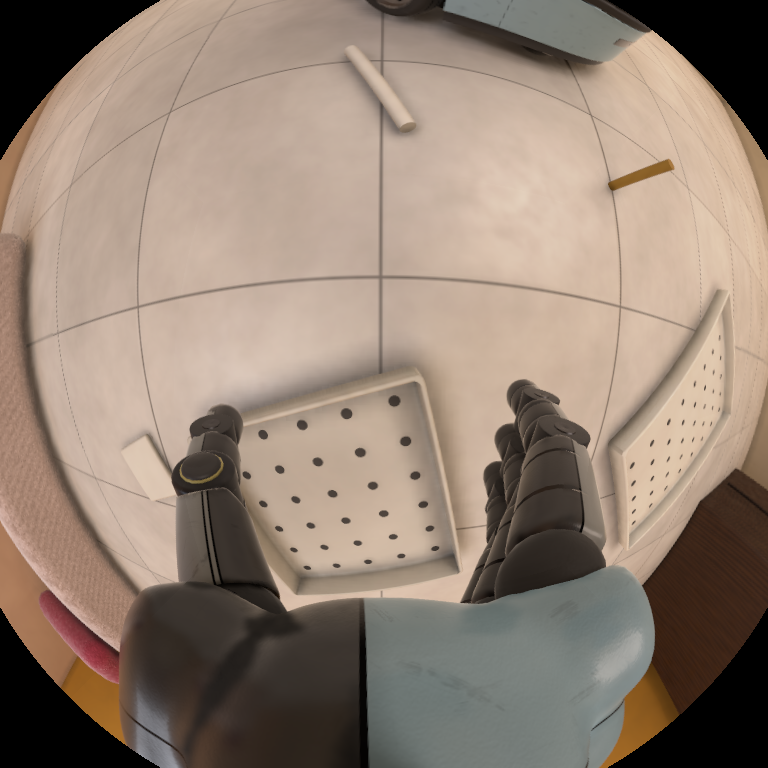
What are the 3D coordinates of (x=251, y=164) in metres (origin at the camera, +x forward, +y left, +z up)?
(0.225, 0.165, 0.274)

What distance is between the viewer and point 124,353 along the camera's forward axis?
28.3cm

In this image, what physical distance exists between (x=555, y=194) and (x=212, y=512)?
0.44m

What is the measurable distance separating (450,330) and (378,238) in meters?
0.13

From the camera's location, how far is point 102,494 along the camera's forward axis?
370mm

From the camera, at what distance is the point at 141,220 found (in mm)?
228

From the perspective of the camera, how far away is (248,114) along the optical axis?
0.20 meters

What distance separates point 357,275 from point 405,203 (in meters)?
0.10

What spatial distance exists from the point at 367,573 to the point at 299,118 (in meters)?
0.70

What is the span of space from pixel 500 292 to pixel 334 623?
322mm

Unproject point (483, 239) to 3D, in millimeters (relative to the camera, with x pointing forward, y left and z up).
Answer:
(262, -114, 165)

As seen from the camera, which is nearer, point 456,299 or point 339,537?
point 456,299

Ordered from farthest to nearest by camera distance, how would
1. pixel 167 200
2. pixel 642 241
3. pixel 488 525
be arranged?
pixel 642 241 > pixel 167 200 > pixel 488 525

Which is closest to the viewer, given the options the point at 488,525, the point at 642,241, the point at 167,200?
the point at 488,525

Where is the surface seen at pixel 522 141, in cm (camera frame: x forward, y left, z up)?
(21.8, -18.6, 32.5)

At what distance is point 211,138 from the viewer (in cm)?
20.4

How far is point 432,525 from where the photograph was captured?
0.36m

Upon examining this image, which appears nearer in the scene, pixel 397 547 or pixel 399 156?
pixel 399 156

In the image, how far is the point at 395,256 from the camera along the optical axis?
0.876 feet

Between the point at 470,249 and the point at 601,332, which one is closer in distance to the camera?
the point at 470,249

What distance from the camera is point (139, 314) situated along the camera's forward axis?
0.27 meters

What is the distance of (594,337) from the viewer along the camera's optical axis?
29.3 centimetres

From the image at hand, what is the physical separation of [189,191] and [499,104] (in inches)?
17.51
